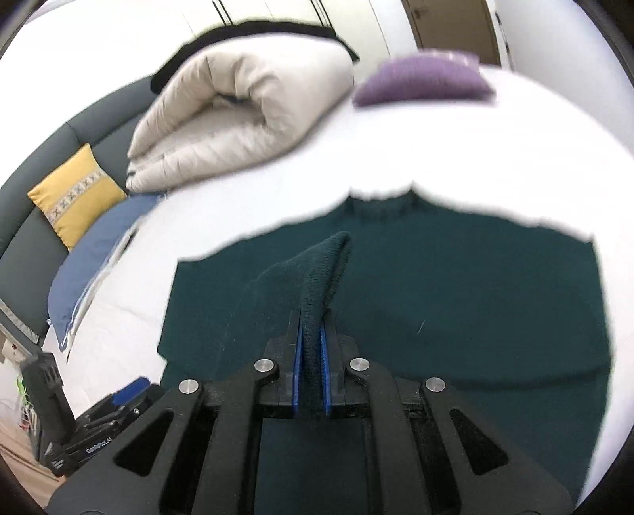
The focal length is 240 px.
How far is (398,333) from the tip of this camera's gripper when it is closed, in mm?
93

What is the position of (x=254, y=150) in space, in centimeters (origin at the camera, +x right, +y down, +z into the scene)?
(-13.5, -25.6, 54.6)

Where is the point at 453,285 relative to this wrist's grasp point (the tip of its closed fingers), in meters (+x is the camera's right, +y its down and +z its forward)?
(0.125, -0.010, 0.062)

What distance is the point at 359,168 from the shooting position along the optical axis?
0.394 m

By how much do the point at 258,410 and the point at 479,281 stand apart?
0.678 ft

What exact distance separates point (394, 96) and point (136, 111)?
4.613 feet

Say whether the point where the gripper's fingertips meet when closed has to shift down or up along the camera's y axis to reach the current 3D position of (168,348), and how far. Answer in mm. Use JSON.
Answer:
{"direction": "down", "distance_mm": 83}

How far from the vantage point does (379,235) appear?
264 millimetres

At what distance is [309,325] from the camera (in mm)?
113

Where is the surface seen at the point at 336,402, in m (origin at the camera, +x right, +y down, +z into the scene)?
(0.008, 0.045, 0.066)

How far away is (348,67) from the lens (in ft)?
2.602

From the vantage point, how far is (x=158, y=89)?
0.572m

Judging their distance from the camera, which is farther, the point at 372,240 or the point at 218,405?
the point at 372,240

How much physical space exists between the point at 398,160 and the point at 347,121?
0.939ft

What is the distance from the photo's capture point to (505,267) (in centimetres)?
17.6

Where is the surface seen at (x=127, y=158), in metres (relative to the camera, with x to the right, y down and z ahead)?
(-0.966, -0.515, 0.952)

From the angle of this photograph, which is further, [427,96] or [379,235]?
[427,96]

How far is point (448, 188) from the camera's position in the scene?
0.285 m

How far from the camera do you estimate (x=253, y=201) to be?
1.483ft

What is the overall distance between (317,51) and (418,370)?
0.895m

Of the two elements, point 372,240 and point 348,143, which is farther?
point 348,143

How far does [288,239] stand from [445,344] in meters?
0.220

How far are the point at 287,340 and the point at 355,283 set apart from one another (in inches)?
5.72

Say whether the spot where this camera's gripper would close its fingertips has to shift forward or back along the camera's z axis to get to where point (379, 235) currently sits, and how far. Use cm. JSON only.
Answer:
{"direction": "forward", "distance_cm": 13.4}

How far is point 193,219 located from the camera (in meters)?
0.515

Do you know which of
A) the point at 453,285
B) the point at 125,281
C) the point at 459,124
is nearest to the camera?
the point at 453,285

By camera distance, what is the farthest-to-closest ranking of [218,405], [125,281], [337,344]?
[125,281] → [337,344] → [218,405]
